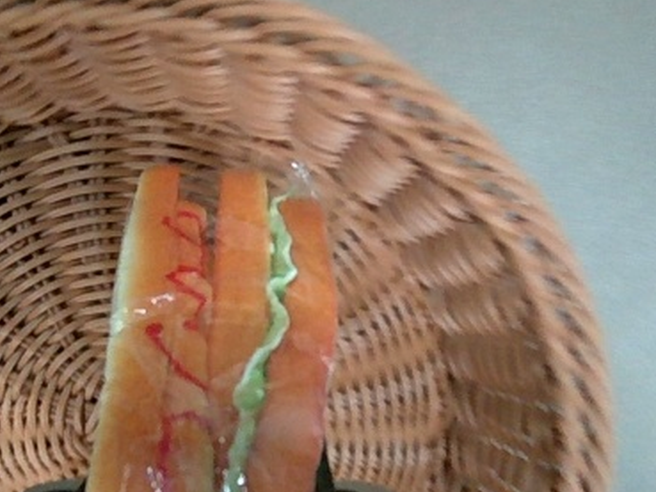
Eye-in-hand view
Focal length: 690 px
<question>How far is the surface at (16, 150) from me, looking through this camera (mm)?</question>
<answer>219 mm.</answer>
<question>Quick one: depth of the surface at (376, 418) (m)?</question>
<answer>0.248 m.</answer>
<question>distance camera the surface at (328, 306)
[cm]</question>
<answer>13.5 cm.</answer>
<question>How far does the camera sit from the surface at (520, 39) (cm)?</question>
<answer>23.6 cm.</answer>
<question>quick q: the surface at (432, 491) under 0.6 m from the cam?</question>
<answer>Yep.</answer>
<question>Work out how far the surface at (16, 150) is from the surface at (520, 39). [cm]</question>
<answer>17.2 cm.</answer>
